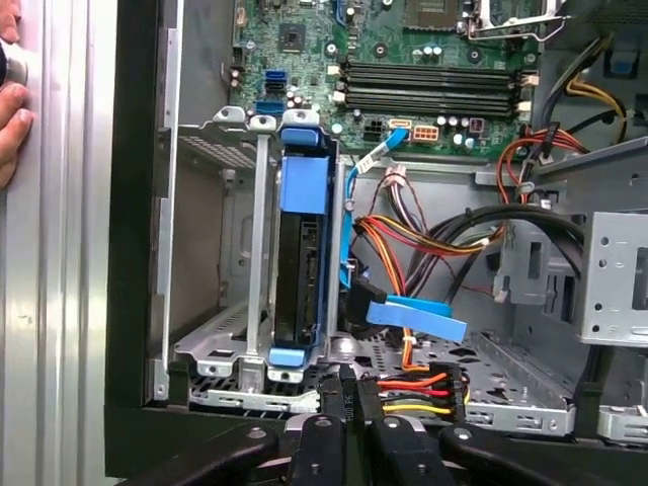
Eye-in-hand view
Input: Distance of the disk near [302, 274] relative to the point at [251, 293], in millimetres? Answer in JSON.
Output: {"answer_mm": 26}
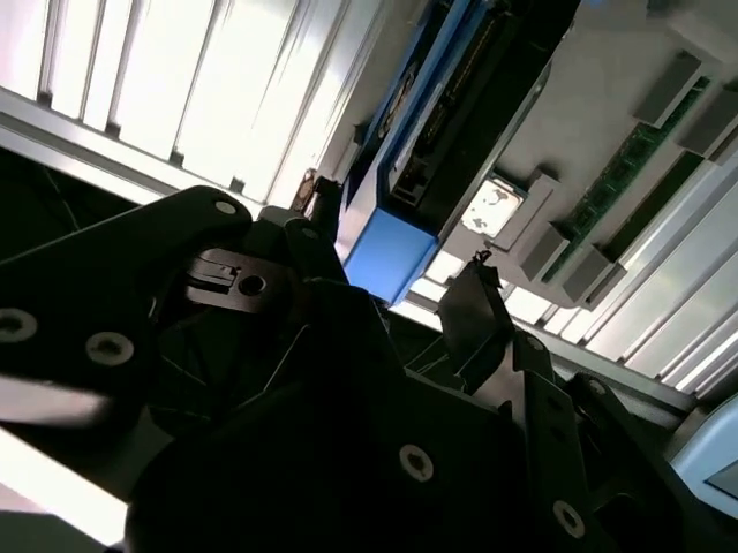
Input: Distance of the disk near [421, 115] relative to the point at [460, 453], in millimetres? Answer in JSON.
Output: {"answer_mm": 99}
